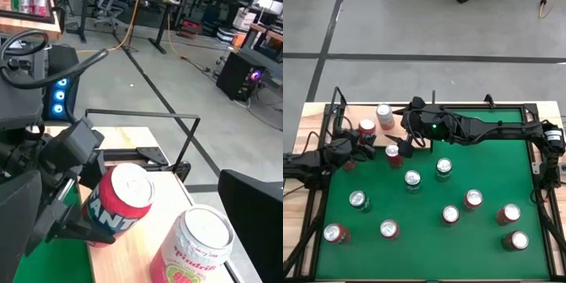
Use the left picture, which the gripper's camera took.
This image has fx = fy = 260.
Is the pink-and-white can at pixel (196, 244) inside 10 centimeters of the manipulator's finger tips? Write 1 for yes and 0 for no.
0
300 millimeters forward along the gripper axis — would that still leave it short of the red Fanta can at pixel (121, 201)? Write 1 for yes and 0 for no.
0
